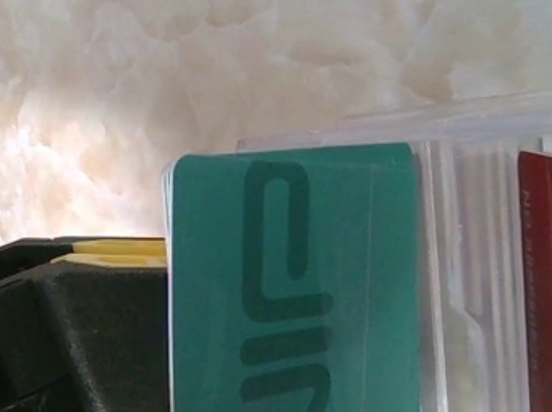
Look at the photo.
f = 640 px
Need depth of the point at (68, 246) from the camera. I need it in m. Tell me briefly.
Relative to the camera, the point at (68, 246) sits at a depth of 0.154 m.

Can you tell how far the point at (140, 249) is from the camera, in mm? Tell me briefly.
Looking through the camera, the point at (140, 249) is about 150 mm away.

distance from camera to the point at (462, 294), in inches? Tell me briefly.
In camera coordinates, the point at (462, 294) has a depth of 5.8 in.

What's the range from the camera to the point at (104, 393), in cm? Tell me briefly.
The distance between the lens and the point at (104, 393) is 11.1 cm.

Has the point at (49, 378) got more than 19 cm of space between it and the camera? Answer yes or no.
no

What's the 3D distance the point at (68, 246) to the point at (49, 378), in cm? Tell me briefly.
Taking depth into account, the point at (68, 246) and the point at (49, 378) are 4.8 cm apart.

